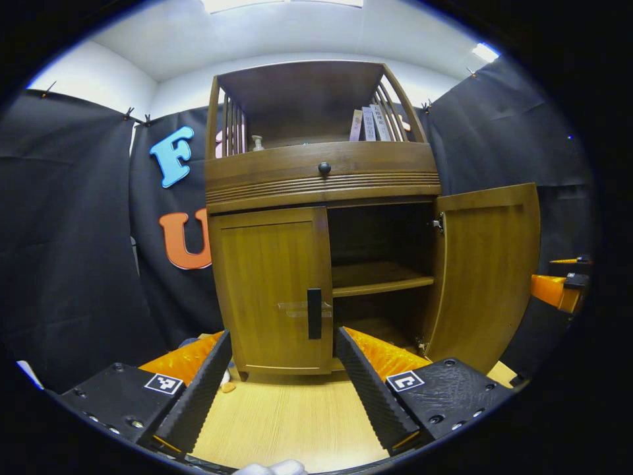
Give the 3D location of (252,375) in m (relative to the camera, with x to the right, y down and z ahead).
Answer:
(-0.189, 0.509, 0.526)

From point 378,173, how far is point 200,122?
3.059ft

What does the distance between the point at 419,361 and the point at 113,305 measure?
993 mm

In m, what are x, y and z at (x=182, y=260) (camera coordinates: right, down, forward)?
(-0.580, 0.113, 0.780)

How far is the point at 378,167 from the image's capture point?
0.421 metres

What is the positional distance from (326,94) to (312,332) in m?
0.870

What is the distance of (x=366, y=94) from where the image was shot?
2.032 feet

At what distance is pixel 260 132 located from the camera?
736mm

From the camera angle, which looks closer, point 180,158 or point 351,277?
point 351,277

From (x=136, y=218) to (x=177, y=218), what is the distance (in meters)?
0.225

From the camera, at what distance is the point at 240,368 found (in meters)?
0.475

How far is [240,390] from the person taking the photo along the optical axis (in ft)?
1.442

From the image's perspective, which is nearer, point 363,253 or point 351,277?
point 351,277

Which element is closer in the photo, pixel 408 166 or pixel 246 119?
pixel 408 166

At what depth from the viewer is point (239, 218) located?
42.5 centimetres

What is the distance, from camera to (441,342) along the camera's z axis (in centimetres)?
39.0

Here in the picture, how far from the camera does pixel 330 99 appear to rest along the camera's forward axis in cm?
65.6

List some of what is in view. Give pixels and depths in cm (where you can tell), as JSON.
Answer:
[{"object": "pale wood-grain worktop", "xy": [289, 422]}, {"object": "small pale bottle", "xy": [258, 142], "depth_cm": 71.3}, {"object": "brown wooden double-door shoe cabinet", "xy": [322, 178], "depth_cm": 42.4}]
